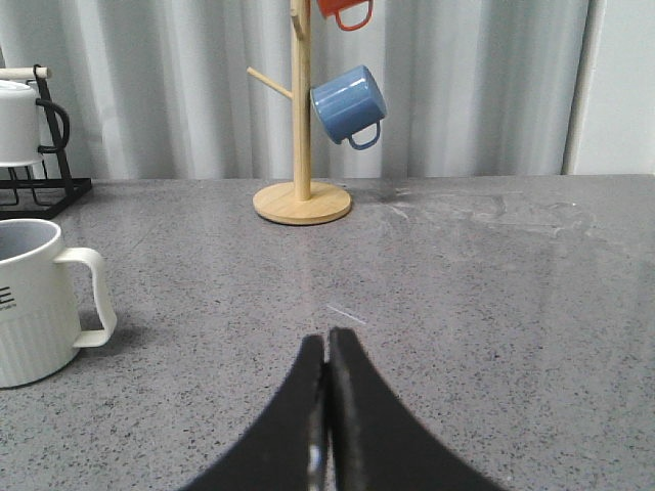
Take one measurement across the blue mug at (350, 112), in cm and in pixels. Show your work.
Real size ≈ 7.7 cm
Opposite edges: (323, 126), (382, 97)
Apparent size = √((382 - 323)² + (126 - 97)²) = 66 px
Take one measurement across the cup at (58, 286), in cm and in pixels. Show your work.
Real size ≈ 10.1 cm
Opposite edges: (58, 226), (58, 369)
Apparent size = 369 - 226 = 143 px
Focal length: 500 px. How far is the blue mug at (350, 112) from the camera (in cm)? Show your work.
Distance = focal length × real size / apparent size = 500 × 7.7 / 66 = 58.3 cm
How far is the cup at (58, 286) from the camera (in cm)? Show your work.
Distance = focal length × real size / apparent size = 500 × 10.1 / 143 = 35.3 cm
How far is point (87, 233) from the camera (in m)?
0.590
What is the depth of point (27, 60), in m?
0.724
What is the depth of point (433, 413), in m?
0.317
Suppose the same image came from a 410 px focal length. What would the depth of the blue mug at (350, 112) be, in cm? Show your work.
Distance = focal length × real size / apparent size = 410 × 7.7 / 66 = 47.8 cm
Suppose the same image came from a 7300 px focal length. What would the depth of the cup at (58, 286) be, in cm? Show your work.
Distance = focal length × real size / apparent size = 7300 × 10.1 / 143 = 515.6 cm
